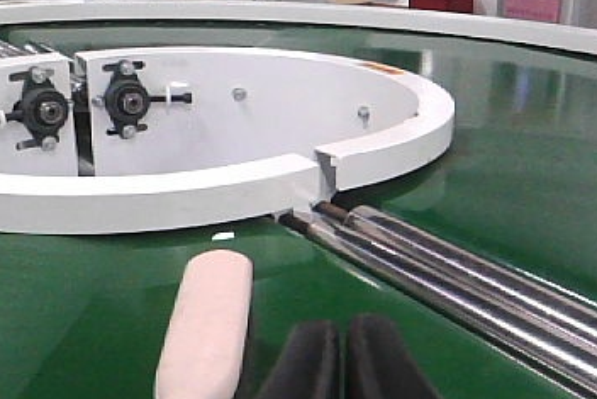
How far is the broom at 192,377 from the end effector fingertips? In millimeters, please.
250 millimeters

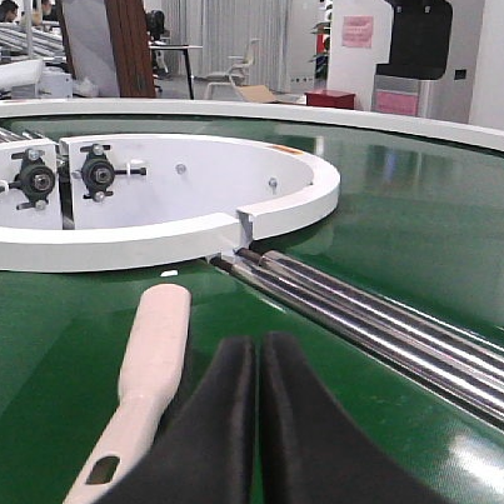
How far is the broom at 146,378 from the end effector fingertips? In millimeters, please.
248 millimeters

